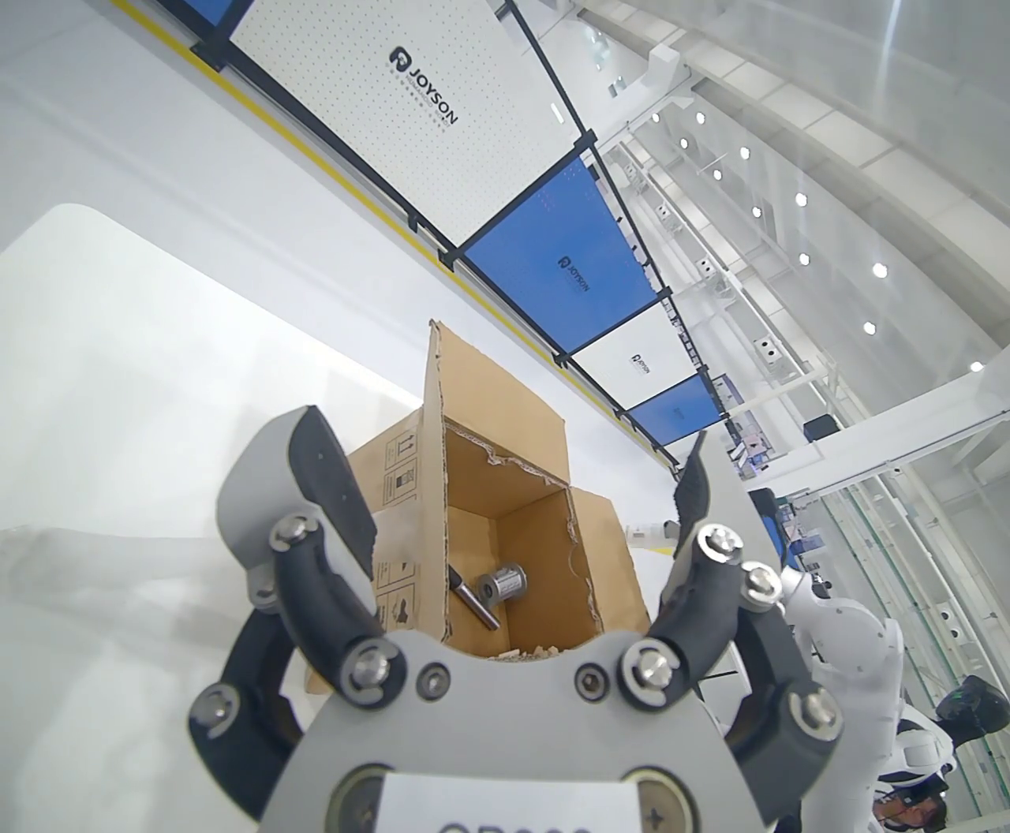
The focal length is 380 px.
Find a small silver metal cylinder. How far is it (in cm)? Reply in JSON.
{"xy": [499, 585], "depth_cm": 52.7}
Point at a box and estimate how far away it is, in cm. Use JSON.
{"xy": [464, 484], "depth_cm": 53.7}
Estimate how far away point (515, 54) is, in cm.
169.0
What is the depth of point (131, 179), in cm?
101.6
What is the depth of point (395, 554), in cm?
31.3
